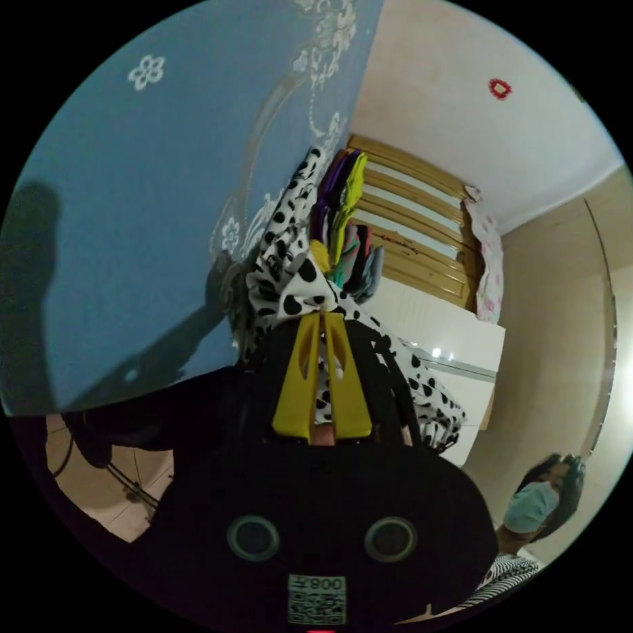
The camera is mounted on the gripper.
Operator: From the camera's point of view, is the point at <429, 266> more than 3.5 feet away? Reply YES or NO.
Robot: YES.
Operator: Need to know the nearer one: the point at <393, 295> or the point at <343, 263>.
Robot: The point at <343, 263>.
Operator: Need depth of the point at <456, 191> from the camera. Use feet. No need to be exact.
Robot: 6 feet.
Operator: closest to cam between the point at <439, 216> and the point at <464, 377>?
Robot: The point at <464, 377>.
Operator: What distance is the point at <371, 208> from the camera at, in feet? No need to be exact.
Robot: 5 feet.
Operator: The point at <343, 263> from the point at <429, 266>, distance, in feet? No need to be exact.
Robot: 4 feet.
